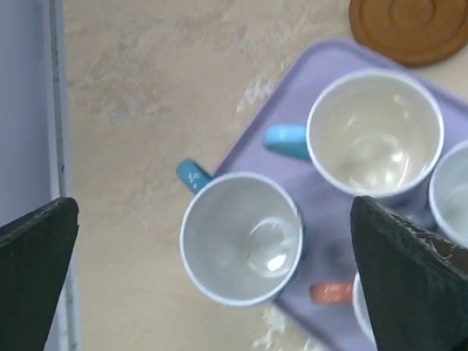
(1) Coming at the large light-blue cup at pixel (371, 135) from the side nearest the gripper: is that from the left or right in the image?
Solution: left
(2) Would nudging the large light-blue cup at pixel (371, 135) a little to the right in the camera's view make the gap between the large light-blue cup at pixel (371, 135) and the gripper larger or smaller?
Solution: larger
